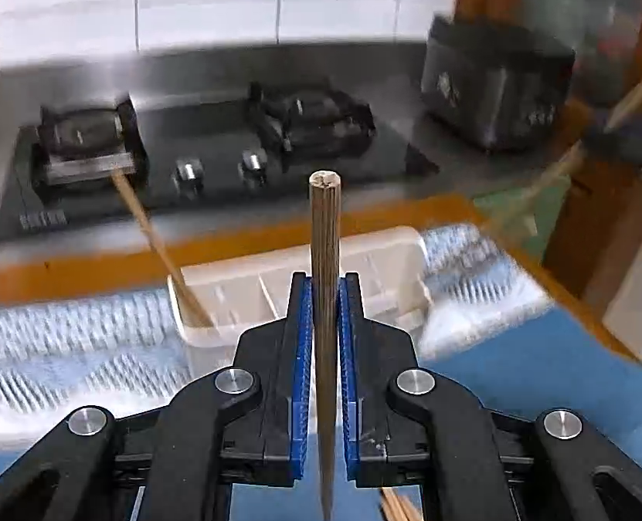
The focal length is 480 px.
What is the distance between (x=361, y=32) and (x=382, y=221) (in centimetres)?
67.8

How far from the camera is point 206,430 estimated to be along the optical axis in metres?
0.073

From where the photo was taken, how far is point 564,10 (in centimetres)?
91.3

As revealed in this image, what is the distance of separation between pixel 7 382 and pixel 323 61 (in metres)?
0.981

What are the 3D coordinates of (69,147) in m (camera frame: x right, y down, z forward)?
(-0.416, -0.170, 0.692)

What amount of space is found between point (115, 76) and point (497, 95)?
31.12 inches

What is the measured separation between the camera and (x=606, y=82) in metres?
0.879

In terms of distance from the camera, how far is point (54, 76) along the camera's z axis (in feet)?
2.741

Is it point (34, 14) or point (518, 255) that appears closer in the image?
point (518, 255)

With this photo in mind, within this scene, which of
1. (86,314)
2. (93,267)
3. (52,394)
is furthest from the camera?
(93,267)

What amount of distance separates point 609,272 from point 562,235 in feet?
0.663

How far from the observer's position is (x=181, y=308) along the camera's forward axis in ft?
1.000

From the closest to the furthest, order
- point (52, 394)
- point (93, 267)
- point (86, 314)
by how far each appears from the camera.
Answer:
point (52, 394), point (86, 314), point (93, 267)

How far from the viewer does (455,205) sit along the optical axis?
707mm

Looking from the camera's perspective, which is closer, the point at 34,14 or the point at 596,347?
the point at 596,347

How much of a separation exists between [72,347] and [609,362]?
555mm

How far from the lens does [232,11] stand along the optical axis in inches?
36.98

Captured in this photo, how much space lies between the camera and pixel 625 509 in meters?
0.055

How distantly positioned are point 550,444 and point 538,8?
1222mm

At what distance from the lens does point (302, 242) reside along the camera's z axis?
24.24 inches

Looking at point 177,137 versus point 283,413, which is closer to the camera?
point 283,413

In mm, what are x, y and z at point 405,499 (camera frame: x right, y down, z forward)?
(65, 193, 341)

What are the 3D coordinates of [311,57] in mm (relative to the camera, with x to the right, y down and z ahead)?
(-23, -481, 1062)
